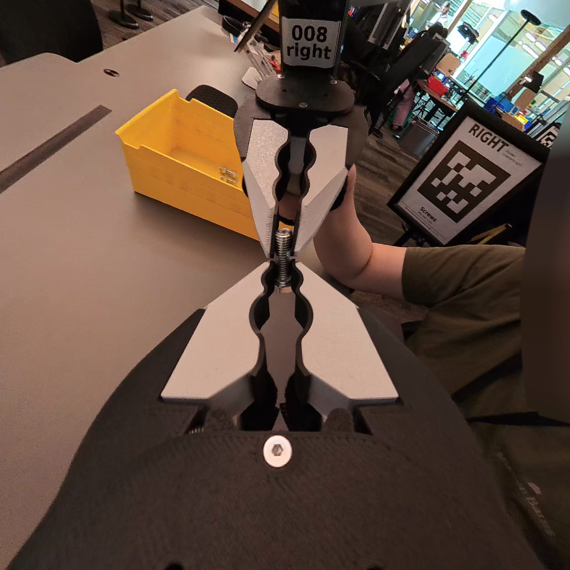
(1) How far back from the lens is the silver bolt at [283, 259]? I need it in centimetres.
Solution: 13.2 cm
(2) Camera distance of pixel [153, 383]? I need it in centimetres.
Solution: 6.8 cm
(3) Tell me which of pixel [543, 3] and pixel [325, 132] sits nearer to the lens.
Solution: pixel [325, 132]
(4) What's the camera's distance to pixel [499, 225]? I need it in centimetres.
Solution: 114.8 cm
(5) what depth is the grey table at [92, 277] at
I need it in centimetres.
Solution: 32.0 cm
